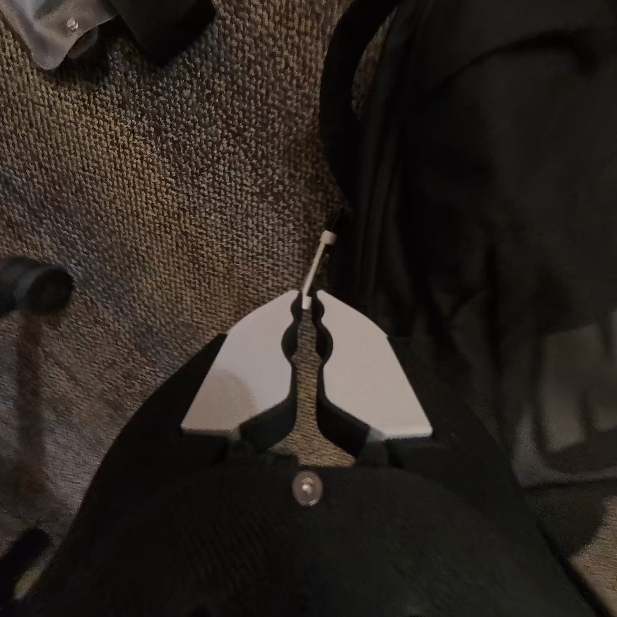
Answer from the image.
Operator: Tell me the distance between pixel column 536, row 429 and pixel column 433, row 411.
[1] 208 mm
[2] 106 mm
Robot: 1
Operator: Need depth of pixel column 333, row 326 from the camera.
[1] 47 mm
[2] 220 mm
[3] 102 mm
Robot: 3
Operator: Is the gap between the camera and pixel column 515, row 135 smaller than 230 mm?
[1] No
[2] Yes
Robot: 2
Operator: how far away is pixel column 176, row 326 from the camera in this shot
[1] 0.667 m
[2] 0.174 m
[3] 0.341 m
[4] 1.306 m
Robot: 3
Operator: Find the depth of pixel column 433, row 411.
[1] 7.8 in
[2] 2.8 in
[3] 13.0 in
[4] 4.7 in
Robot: 2
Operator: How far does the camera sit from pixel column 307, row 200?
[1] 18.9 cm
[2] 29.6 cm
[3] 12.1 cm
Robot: 2
